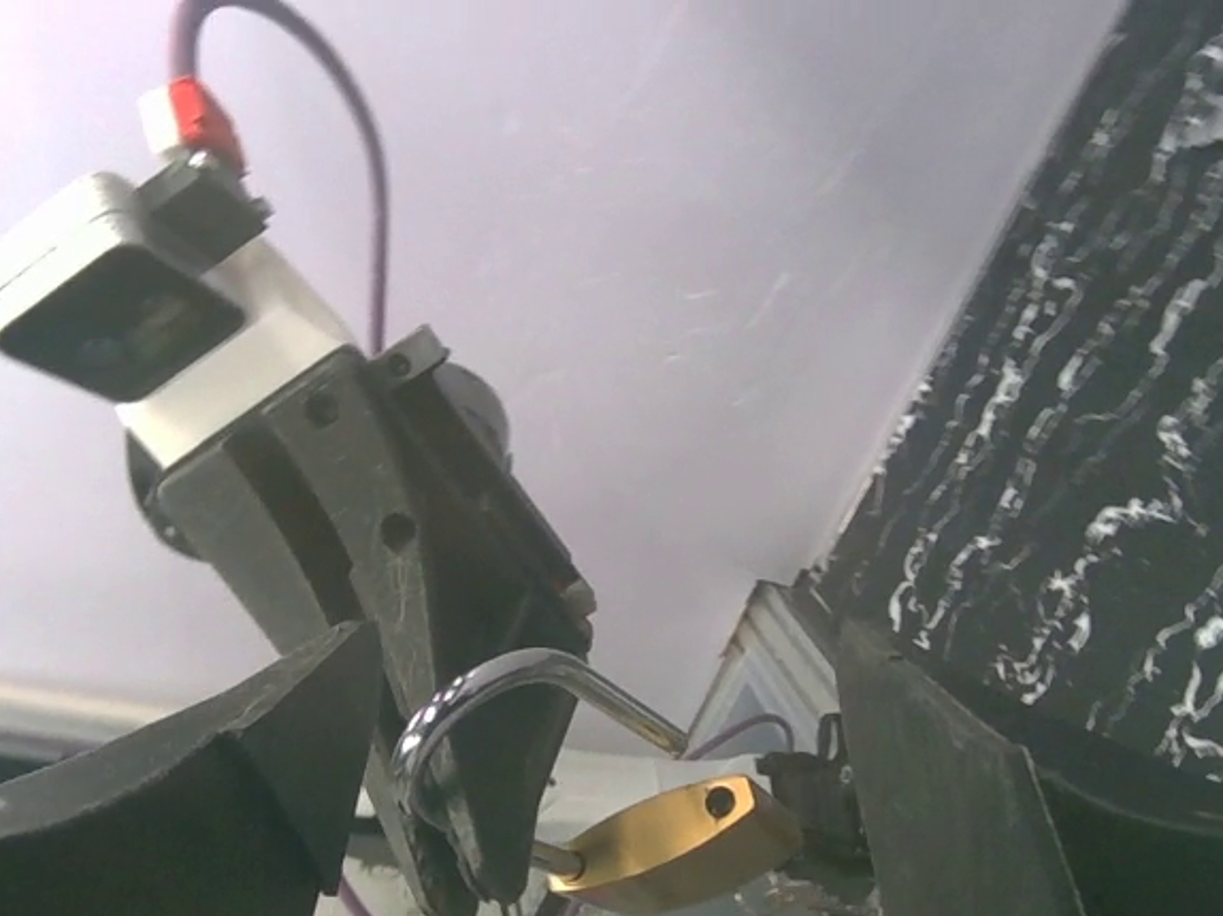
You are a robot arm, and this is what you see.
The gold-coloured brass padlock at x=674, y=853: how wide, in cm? It measures about 2.9 centimeters.
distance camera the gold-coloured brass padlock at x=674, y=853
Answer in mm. Its depth is about 214 millimeters.
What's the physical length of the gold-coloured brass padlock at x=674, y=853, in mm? Somewhere around 62 millimeters.
